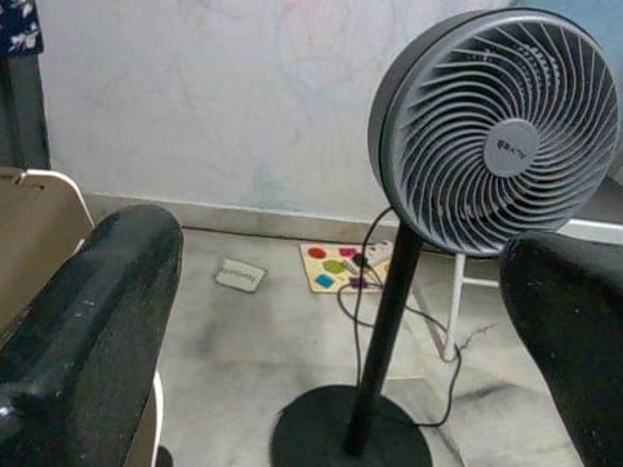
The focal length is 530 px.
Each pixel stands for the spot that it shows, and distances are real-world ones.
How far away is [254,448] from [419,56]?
0.743 m

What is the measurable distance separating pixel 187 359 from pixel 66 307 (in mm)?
1077

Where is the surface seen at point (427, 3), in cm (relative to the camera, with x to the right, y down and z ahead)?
(26.9, -53.4, 119.0)

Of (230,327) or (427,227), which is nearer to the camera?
(427,227)

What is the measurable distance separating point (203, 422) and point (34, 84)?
2.837 ft

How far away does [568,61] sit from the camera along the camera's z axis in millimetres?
508

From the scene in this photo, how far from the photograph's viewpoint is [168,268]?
92 mm

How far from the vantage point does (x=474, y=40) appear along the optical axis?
483mm

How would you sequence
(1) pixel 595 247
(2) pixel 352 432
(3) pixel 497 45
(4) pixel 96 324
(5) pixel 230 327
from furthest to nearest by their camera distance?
(5) pixel 230 327, (2) pixel 352 432, (3) pixel 497 45, (1) pixel 595 247, (4) pixel 96 324

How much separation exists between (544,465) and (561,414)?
1.079 m

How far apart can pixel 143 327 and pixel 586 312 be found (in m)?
0.066

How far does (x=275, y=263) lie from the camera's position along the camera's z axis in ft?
4.547

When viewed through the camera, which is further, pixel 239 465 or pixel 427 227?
pixel 239 465

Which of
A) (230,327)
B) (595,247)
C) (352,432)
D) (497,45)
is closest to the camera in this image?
(595,247)

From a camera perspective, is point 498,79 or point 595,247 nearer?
point 595,247

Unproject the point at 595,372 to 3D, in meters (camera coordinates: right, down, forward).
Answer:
(0.040, 0.020, 0.075)

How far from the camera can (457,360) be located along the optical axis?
46.95 inches

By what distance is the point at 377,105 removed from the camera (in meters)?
0.550

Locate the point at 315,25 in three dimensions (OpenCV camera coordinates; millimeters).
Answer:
(8, -487, 1207)

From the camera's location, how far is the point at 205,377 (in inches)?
41.60

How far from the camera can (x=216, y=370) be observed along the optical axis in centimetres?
107.5

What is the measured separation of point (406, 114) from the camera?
0.502 m

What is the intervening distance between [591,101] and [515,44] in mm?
109
